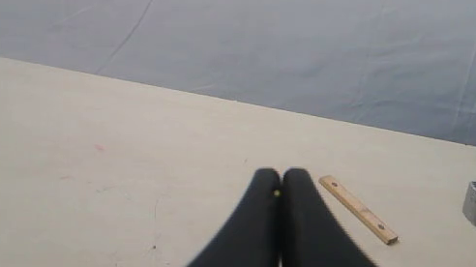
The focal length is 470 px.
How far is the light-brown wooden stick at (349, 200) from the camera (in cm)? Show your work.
Physical size ~ 11.9 cm
Opposite edges: (323, 176), (394, 242)
Apparent size = sqrt((394 - 323)**2 + (242 - 176)**2) = 97 px
Distance from the camera = focal length * physical size / apparent size = 470 * 11.9 / 97 = 57.7 cm
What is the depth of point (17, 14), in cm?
79.0
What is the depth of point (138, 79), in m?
0.877
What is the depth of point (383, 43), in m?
0.976
